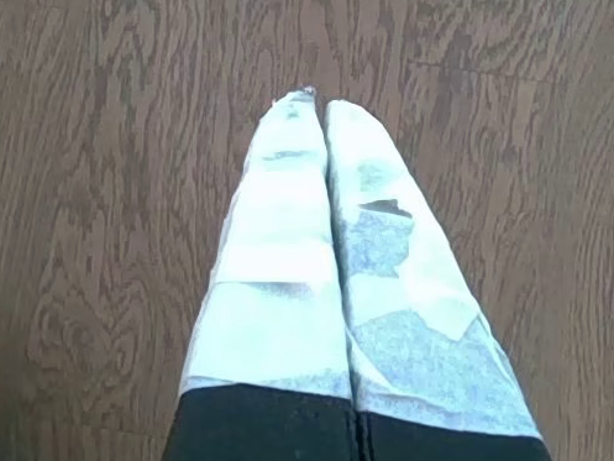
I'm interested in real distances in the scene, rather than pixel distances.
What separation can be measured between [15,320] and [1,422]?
0.079 m

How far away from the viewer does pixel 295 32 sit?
25.54 inches

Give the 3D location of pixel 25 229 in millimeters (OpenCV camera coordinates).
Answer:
(-225, -1, 624)

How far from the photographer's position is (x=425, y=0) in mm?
659

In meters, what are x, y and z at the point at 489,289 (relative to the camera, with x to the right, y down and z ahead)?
(0.145, 0.046, 0.657)

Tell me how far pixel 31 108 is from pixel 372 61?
0.281 meters

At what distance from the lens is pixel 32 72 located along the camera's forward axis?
2.063 ft

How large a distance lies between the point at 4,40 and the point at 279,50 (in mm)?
227

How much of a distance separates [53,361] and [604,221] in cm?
45.6

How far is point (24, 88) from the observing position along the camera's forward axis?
62.8 centimetres

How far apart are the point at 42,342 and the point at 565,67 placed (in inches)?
18.86

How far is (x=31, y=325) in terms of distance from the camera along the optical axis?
2.044 feet

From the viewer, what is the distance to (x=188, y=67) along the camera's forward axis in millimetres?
640

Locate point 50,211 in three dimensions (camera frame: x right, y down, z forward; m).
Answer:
(-0.206, -0.015, 0.627)

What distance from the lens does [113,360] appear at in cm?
62.9

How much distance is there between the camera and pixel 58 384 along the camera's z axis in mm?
624

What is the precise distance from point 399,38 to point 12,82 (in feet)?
1.047

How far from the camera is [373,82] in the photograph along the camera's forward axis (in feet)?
2.143
